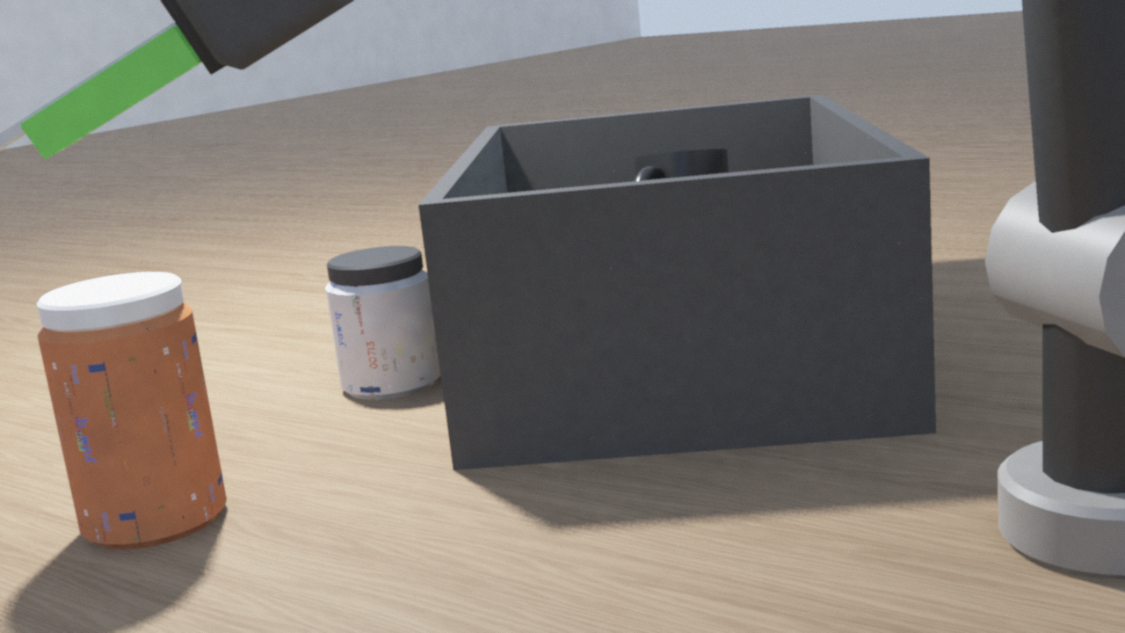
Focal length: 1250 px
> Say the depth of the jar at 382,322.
I'd estimate 919 millimeters.
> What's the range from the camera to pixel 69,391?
That's 692 millimeters.
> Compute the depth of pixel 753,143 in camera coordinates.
Depth: 1110 millimeters.
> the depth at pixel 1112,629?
533 millimeters or so.
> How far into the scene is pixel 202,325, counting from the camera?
About 1224 millimeters from the camera.
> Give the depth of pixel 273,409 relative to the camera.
Estimated at 945 millimeters.
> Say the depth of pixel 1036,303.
I'd estimate 581 millimeters.
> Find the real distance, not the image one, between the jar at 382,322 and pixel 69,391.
Straight line: 270 millimeters.
